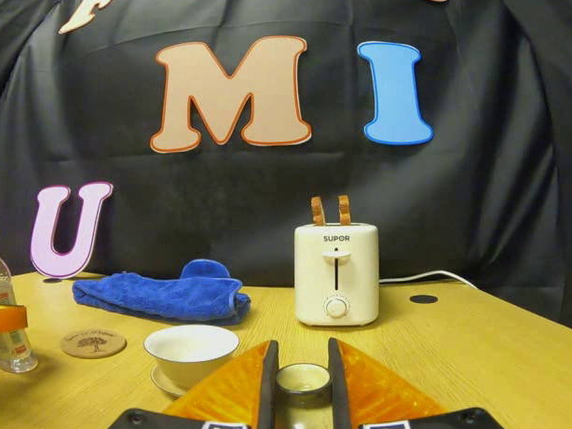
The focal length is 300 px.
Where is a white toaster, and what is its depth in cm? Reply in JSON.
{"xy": [337, 252], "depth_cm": 41.2}
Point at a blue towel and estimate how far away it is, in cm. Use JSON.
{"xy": [200, 298], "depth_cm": 43.9}
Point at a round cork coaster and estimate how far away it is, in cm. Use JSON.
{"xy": [93, 343], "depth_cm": 27.9}
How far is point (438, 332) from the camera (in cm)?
36.0
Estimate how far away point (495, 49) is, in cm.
59.1
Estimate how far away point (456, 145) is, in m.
0.615
